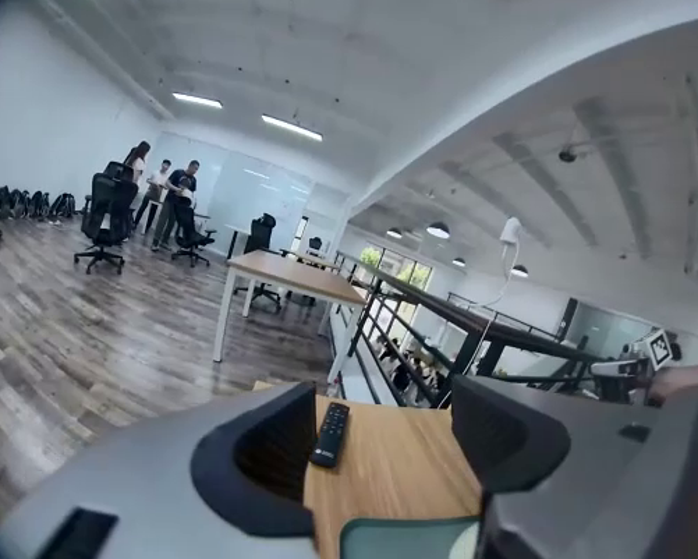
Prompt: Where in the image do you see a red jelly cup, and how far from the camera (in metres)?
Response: No red jelly cup in view, so I can't say.

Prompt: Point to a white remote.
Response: This image doesn't seem to have a white remote in it.

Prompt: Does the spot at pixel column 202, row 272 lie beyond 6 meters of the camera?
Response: Nope.

